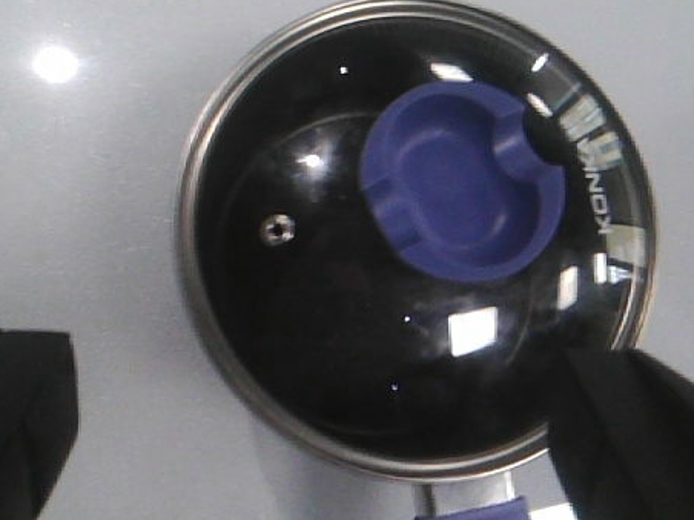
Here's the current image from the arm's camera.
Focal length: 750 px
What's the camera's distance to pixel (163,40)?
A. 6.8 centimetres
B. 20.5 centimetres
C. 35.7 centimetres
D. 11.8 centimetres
C
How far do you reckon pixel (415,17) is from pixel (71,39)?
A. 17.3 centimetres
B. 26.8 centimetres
A
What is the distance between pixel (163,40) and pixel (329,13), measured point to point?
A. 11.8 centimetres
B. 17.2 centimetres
A
